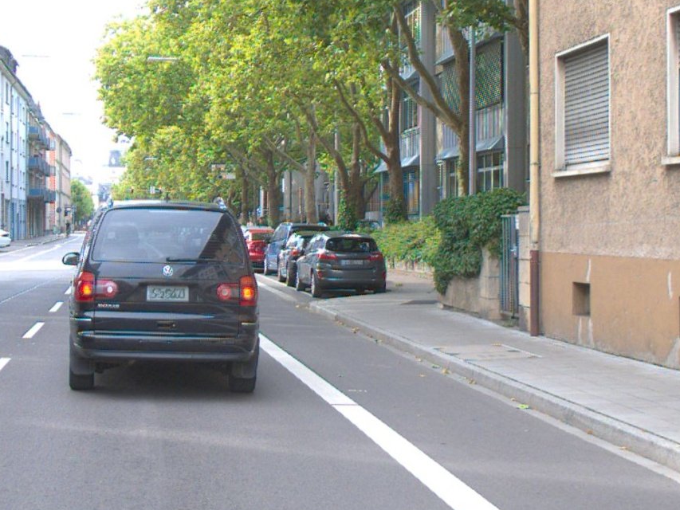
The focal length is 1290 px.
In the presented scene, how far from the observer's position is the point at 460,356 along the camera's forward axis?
1499 centimetres

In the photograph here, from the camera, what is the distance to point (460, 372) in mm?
14398

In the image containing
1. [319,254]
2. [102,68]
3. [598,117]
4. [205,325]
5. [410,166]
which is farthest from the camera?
[102,68]

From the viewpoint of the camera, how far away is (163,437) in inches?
358

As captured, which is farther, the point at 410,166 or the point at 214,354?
the point at 410,166

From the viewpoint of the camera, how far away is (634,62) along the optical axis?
1445 cm

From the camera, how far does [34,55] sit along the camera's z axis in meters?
56.5

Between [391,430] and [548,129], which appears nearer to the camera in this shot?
[391,430]

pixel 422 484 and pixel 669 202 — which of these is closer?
pixel 422 484

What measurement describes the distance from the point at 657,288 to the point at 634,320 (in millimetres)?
697

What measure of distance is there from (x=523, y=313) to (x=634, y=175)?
4.30 m

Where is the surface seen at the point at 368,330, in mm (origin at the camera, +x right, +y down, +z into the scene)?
(432, 1102, 20053)

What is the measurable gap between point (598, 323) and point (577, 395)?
4305 mm

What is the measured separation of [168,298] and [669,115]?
5.79 m

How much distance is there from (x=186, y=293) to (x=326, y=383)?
2.50m

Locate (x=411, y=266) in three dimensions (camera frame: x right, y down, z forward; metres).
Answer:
(2.10, 0.33, 38.84)

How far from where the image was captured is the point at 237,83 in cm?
4580

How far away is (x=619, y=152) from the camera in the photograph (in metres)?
14.9

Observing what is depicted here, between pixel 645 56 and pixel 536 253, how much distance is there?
391 cm

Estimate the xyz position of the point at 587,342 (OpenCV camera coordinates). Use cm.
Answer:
(294, 99, 1588)

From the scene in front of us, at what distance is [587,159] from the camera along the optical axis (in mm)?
16143

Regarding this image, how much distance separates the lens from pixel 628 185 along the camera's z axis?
577 inches

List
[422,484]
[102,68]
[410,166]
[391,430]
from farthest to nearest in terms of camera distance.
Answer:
1. [102,68]
2. [410,166]
3. [391,430]
4. [422,484]
